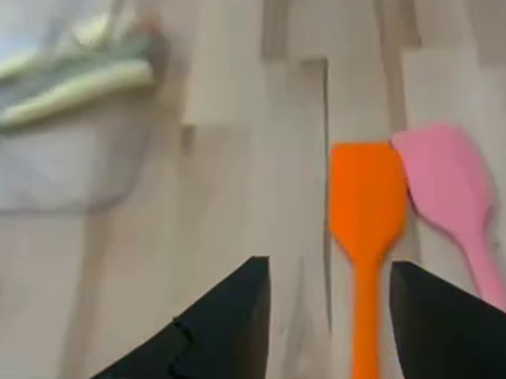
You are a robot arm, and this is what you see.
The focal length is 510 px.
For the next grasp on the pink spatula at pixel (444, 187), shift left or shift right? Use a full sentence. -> Horizontally, the pink spatula at pixel (444, 187) is offset from the gripper to the right.
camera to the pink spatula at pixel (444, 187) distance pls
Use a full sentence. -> Looking through the camera, the pink spatula at pixel (444, 187) is about 254 mm away.
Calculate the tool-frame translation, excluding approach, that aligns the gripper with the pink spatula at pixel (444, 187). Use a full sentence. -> To center the pink spatula at pixel (444, 187) on the tool axis, the gripper moves 70 mm right and 29 mm down.
